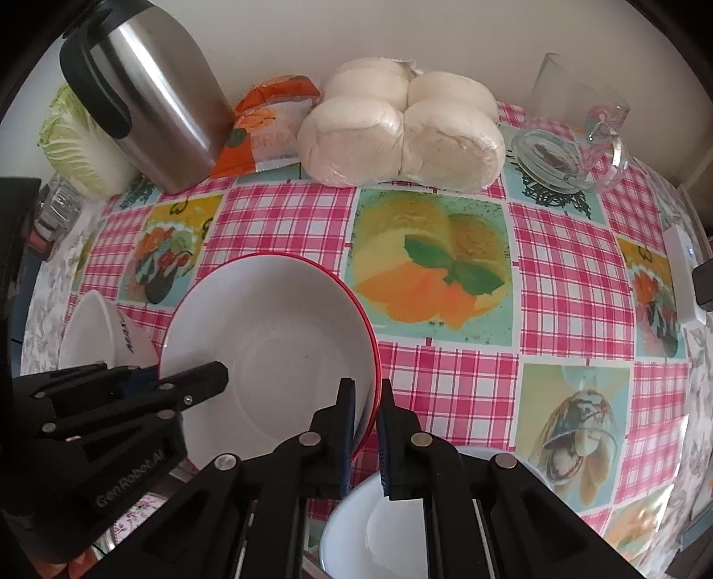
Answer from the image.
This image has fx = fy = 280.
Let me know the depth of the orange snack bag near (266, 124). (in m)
0.185 m.
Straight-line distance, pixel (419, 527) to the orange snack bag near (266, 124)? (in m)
0.310 m.
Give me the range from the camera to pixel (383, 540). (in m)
0.111 m.
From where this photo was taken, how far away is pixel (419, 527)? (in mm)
112 mm.
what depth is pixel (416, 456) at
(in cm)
7.3 cm.
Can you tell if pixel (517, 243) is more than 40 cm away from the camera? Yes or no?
No.
